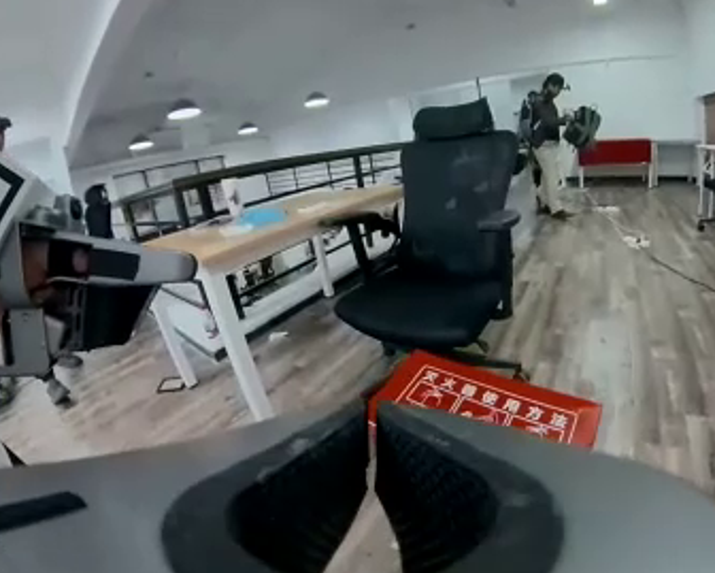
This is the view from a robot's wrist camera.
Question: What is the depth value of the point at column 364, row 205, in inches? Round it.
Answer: 53 inches

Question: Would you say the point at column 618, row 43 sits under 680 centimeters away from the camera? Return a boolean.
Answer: True

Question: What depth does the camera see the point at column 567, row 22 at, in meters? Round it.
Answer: 3.71 meters

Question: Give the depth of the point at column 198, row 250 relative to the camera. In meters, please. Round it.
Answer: 0.95 meters

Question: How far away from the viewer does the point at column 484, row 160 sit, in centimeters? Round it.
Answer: 114 centimeters

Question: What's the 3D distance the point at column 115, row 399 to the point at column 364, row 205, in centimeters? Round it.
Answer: 167 centimeters

